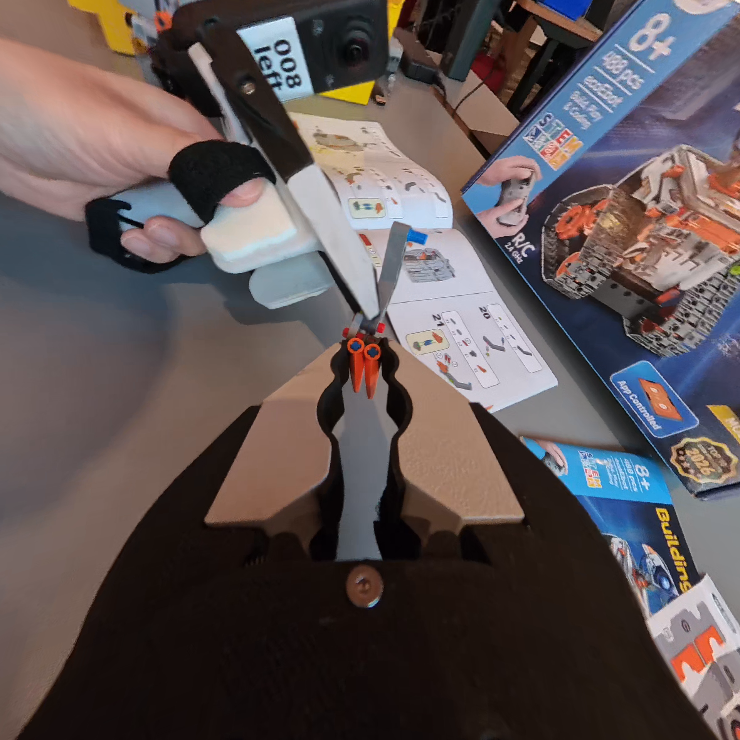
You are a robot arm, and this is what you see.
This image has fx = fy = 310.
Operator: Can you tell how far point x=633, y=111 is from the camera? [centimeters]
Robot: 22.7 cm
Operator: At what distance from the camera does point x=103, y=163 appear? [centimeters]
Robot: 12.3 cm
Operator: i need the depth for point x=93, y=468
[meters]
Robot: 0.140 m
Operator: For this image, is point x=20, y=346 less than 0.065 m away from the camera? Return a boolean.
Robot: false
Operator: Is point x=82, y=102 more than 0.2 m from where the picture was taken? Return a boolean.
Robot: false
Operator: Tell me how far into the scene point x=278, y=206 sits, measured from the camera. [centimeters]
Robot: 13.2 cm
